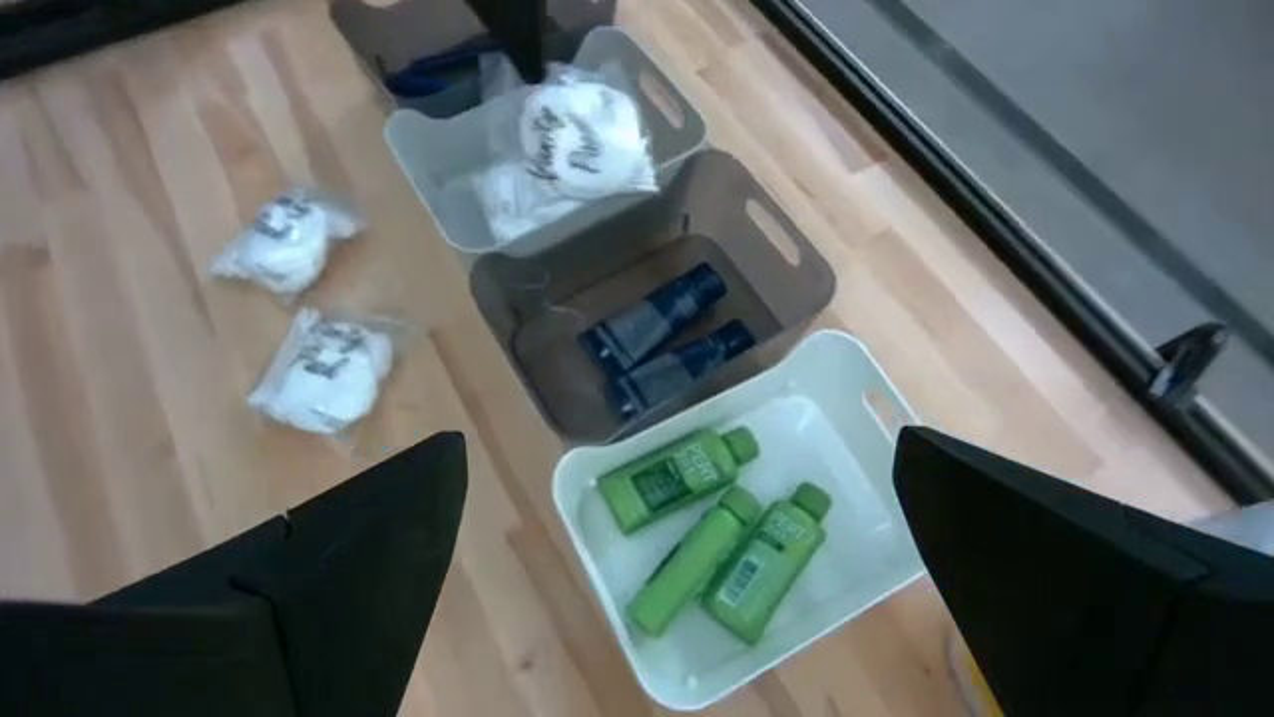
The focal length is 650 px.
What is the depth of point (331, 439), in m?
0.429
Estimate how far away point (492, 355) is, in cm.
45.8
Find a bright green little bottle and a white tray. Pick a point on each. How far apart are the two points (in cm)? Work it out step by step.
Bright green little bottle: at (647, 488), depth ≈ 38.7 cm
White tray: at (825, 437), depth ≈ 43.1 cm
Difference in the image plane ≈ 12.1 cm
Depth difference = 43.1 - 38.7 = 4.4 cm
Straight-line distance = √(difference in the image plane² + depth difference²) = √(12.1² + 4.4²) = 12.9 cm
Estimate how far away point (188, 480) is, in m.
0.416
